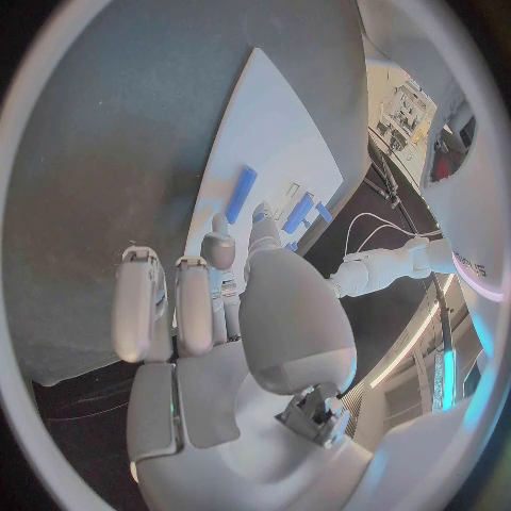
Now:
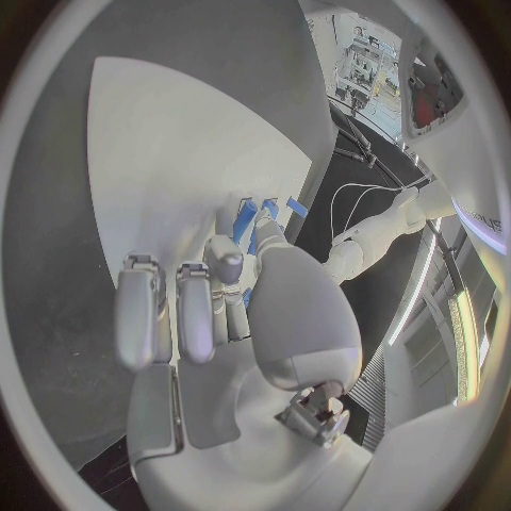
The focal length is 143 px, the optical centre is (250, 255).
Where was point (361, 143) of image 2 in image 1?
[389, 182]
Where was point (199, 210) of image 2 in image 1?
[269, 175]
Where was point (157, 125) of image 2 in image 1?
[272, 109]
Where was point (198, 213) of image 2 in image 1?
[268, 177]
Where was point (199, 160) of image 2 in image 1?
[282, 143]
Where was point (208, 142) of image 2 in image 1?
[289, 134]
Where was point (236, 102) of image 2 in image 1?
[311, 117]
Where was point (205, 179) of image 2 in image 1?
[280, 157]
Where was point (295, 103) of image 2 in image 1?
[343, 129]
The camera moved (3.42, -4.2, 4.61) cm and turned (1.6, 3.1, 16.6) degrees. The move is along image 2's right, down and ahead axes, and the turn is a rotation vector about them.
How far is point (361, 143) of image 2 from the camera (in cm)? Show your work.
In image 1: (389, 182)
Lens distortion: too large to triangulate
Estimated depth: about 47.1 cm
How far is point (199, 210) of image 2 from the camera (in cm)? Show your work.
In image 1: (269, 175)
Lens distortion: too large to triangulate
Estimated depth: about 11.2 cm
